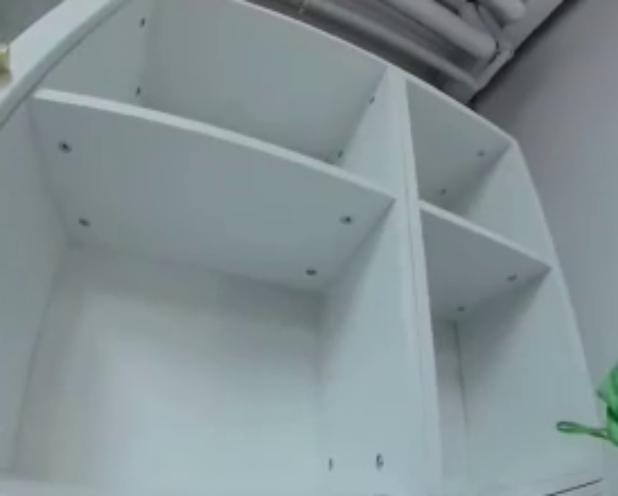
the depth at the spot at pixel (533, 111)?

106.7 cm

How far away from the viewer does the spot at pixel (445, 249) sit?

44.2 cm

Next, the distance between the spot at pixel (445, 249) and the spot at pixel (443, 382).

26.7 cm

